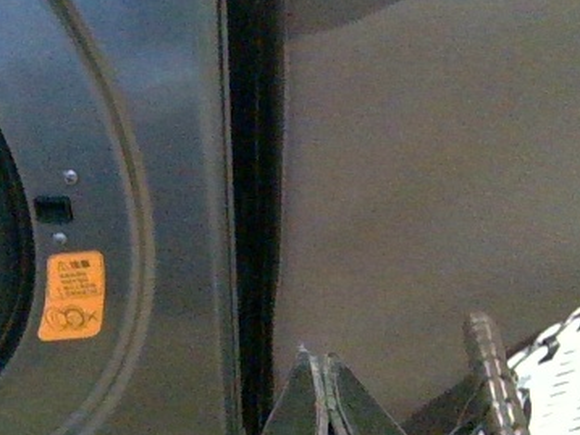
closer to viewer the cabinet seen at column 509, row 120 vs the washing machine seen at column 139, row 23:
The washing machine.
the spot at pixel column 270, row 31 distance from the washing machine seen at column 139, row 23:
0.063 m.
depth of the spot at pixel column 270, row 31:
0.295 m.
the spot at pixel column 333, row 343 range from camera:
0.389 m.
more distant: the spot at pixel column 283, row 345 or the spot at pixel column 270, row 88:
The spot at pixel column 283, row 345.
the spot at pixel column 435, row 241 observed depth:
0.346 m.
